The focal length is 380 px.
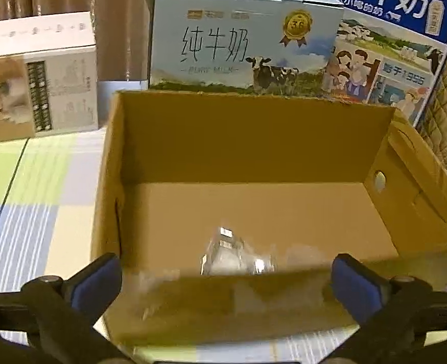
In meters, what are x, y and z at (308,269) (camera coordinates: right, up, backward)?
(0.054, -0.056, -0.237)

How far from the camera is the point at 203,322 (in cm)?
27.5

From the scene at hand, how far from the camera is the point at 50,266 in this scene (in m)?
0.346

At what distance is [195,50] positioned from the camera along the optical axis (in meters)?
0.468

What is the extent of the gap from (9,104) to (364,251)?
1.542 feet

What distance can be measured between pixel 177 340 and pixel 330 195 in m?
0.277

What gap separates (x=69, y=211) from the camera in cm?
40.0

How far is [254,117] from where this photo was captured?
40.2 cm

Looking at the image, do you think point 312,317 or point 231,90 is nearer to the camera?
point 312,317

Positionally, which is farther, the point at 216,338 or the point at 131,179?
the point at 131,179

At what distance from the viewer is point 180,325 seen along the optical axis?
274 mm

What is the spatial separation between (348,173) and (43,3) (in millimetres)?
1172

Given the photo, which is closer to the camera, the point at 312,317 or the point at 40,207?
the point at 312,317

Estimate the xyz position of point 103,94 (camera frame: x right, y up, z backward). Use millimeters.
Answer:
(-189, 137, -570)

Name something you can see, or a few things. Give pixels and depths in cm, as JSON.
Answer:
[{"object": "white box", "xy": [32, 78], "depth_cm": 41.7}, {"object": "light blue milk carton case", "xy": [242, 38], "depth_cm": 47.4}, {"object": "open brown cardboard box", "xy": [421, 168], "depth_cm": 37.6}, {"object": "dark blue milk case", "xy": [395, 30], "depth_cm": 51.6}]

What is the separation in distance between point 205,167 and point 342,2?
33.8 cm

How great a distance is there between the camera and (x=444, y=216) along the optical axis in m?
0.337

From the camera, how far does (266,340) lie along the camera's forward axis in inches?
12.77
